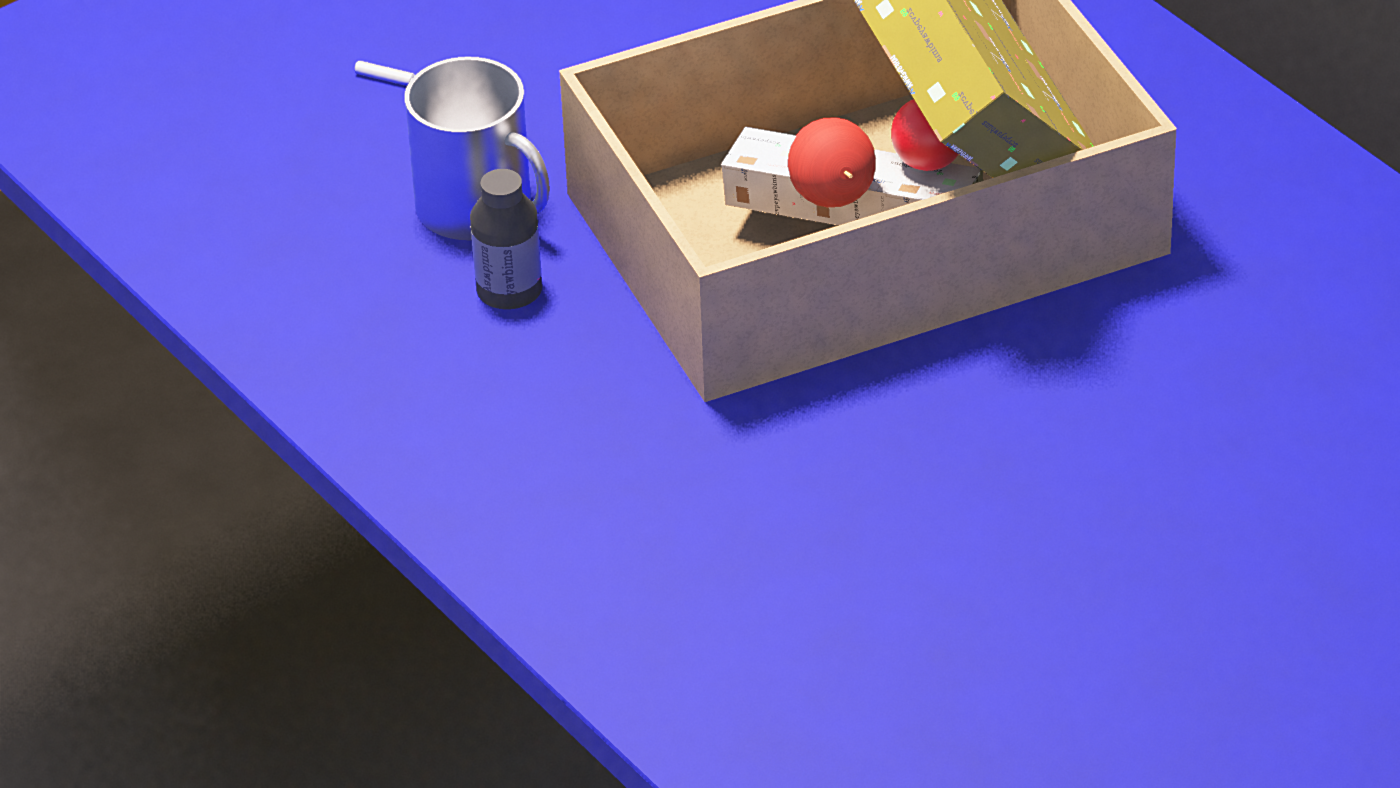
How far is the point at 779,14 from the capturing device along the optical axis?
11.454 ft

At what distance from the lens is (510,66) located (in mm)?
3645

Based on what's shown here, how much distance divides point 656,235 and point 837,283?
0.443 ft

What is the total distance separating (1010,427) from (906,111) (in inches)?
9.87

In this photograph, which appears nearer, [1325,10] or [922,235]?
[922,235]

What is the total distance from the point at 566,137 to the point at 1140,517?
1.799ft

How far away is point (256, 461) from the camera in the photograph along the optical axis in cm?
444.6

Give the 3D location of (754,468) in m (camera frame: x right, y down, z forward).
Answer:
(0.039, 0.053, 3.297)

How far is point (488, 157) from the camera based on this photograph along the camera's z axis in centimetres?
344.1

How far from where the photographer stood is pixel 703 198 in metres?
3.514

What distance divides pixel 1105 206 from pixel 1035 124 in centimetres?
11.5

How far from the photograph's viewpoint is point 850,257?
10.888ft

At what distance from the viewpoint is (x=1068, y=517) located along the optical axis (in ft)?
10.663

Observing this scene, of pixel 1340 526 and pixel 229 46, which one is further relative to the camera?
pixel 229 46

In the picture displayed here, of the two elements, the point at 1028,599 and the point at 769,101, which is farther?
the point at 769,101

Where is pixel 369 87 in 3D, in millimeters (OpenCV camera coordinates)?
(-259, -240, 3631)

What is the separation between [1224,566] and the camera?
320.9 cm
